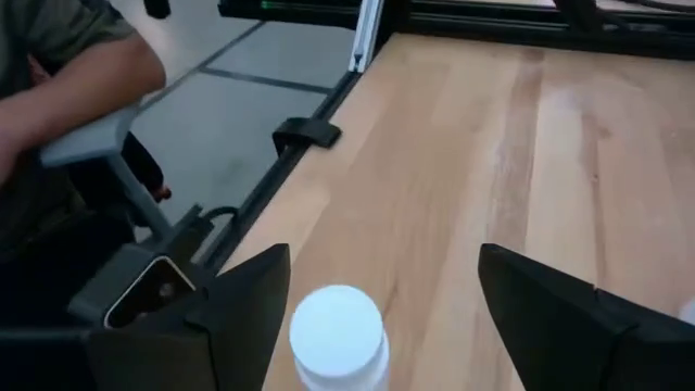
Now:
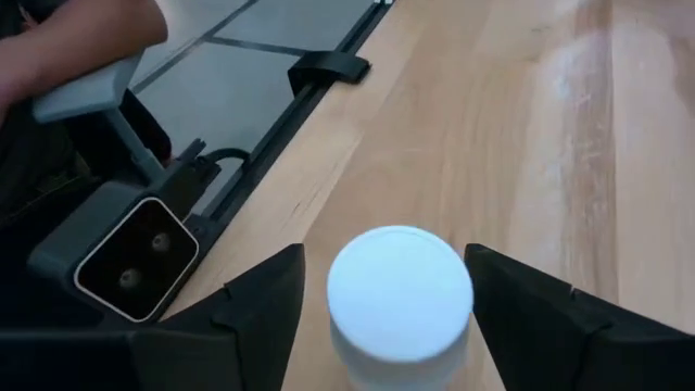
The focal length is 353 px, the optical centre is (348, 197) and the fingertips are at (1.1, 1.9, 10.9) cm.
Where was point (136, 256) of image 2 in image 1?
[148, 302]
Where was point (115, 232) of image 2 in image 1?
[134, 285]
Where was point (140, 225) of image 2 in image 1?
[152, 278]
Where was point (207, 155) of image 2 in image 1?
[204, 216]
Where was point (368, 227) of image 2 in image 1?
[330, 280]
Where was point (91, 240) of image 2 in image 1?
[117, 292]
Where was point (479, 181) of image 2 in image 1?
[421, 240]
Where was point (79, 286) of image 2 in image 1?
[107, 325]
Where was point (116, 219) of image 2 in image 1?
[135, 275]
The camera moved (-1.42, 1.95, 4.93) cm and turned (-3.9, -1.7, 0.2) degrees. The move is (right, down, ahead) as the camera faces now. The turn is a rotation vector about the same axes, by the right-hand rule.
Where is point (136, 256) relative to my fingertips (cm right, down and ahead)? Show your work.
In image 1: (148, 302)
Lens distortion: small
Without the rotation = (148, 302) rotated by (3.9, 1.7, -0.2) degrees = (165, 276)
Parallax in x = 165 - 136 = 29 px
Pixels from centre = 165 - 348 = -183 px
Depth = (focal length × move right - pixels from centre × move ahead) / parallax = (353 × (-1.42) - (-183) × 4.93) / 29 = (-501.26 - (-902.19)) / 29 = 400.93 / 29 = 13.8 cm
Right of the camera = (x - centre x) × depth / focal length = (136 - 348) × 13.8 / 353 = -8.3 cm
Down from the camera = (y - centre y) × depth / focal length = (256 - 197) × 13.8 / 353 = 2.3 cm
Offset = (right, down, depth) - fingertips = (-8.3, 2.3, 13.8) - (1.1, 1.9, 10.9) = (-9.4, 0.4, 2.9) cm
Between the fingers? no
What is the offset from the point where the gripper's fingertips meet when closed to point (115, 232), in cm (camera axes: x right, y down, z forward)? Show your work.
In image 1: (134, 285)
Lens distortion: small
Without the rotation = (134, 285) rotated by (3.9, 1.7, -0.2) degrees = (151, 259)
Parallax in x = 151 - 115 = 36 px
Pixels from centre = 151 - 348 = -197 px
Depth = (focal length × move right - pixels from centre × move ahead) / parallax = (353 × (-1.42) - (-197) × 4.93) / 36 = (-501.26 - (-971.21)) / 36 = 469.95 / 36 = 13.1 cm
Right of the camera = (x - centre x) × depth / focal length = (115 - 348) × 13.1 / 353 = -8.6 cm
Down from the camera = (y - centre y) × depth / focal length = (232 - 197) × 13.1 / 353 = 1.3 cm
Offset = (right, down, depth) - fingertips = (-8.6, 1.3, 13.1) - (1.1, 1.9, 10.9) = (-9.7, -0.6, 2.2) cm
Between the fingers? no
